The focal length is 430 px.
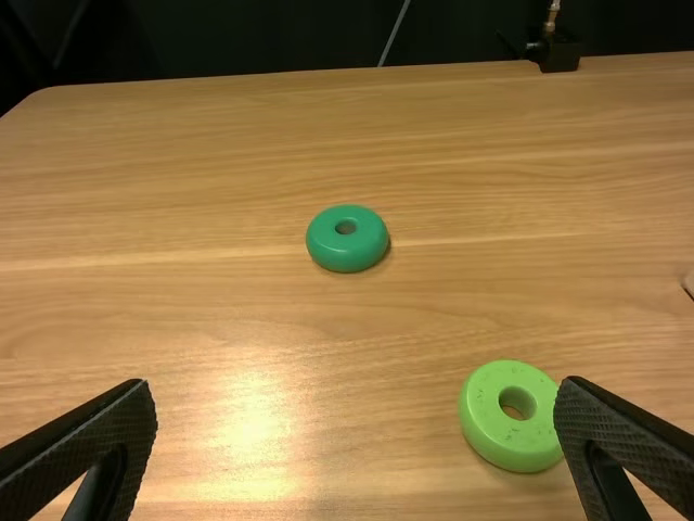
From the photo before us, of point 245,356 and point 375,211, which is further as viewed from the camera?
point 375,211

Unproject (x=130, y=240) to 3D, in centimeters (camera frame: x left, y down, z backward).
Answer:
(17.0, -1.4, -32.7)

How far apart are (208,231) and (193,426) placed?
15.9cm

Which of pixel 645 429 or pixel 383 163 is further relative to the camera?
pixel 383 163

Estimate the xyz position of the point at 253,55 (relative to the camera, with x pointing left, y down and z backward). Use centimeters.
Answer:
(13.6, -28.3, -58.9)

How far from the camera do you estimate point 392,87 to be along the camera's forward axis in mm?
515

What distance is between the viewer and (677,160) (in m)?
0.377

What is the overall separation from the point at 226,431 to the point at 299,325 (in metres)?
0.074

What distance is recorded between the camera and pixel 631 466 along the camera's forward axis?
0.201 feet

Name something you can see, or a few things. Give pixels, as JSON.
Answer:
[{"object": "dark green ring", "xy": [347, 238]}, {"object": "light green ring", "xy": [501, 436]}]

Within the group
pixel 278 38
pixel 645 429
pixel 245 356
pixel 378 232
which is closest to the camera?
pixel 645 429

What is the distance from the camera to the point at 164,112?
1.613 ft

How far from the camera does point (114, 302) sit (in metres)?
0.281

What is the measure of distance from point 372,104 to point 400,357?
1.093 ft

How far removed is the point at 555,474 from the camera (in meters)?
0.193

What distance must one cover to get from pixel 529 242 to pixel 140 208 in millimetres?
312

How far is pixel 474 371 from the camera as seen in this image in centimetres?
21.2

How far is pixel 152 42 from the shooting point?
571 millimetres
